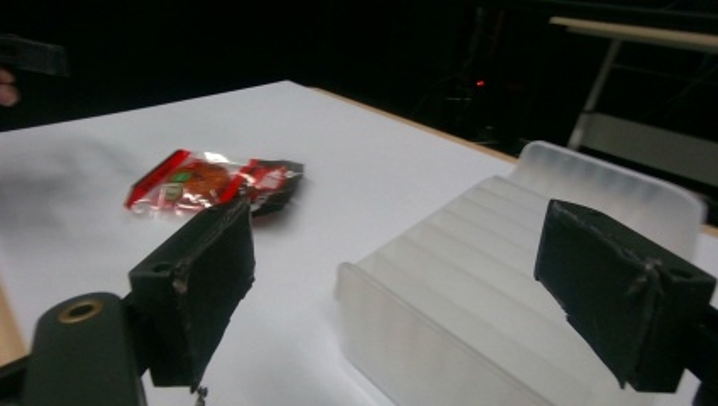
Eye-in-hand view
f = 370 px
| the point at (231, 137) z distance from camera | 51 centimeters. |
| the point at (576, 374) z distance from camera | 18 centimeters. |
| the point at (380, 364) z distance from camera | 20 centimeters. |
